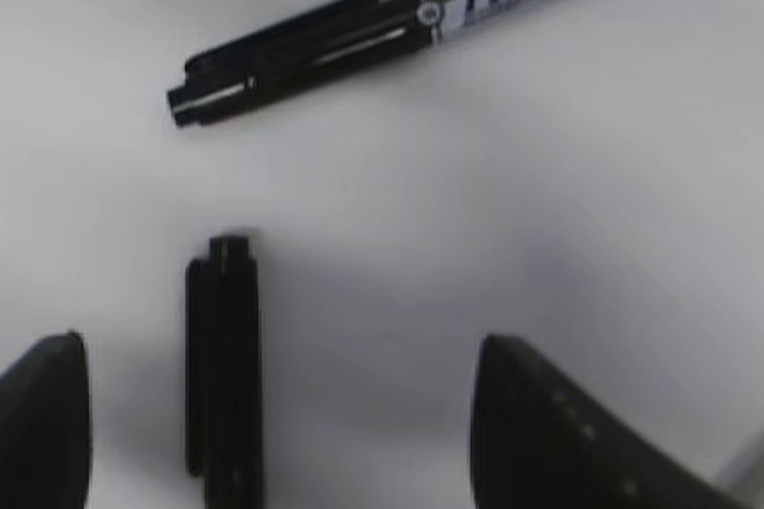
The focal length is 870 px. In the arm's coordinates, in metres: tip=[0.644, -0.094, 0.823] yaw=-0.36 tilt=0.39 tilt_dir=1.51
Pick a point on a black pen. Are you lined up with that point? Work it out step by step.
Black pen: at (225, 351)
Going straight down, the gripper lands at: (301, 330)
Error right in the image ≈ -0.014 m
Error up in the image ≈ -0.003 m
Image right, in the arm's axes = (cos(yaw), sin(yaw)) = (cos(-0.36), sin(-0.36)) = (0.936, -0.352)
Image up, in the arm's axes = (-sin(yaw), cos(yaw)) = (0.352, 0.936)
Move = error right × image right + error up × image up = -0.014 × (0.936, -0.352) + (-0.003) × (0.352, 0.936) = (-0.014, 0.002) m
Goal = tip + move = (0.644, -0.094) + (-0.014, 0.002) = (0.630, -0.092) m
Length of the move = √((-0.014)² + 0.002²) = 0.014 m
Lined up (within 0.02 m)? 0.014 < 0.02, so yes
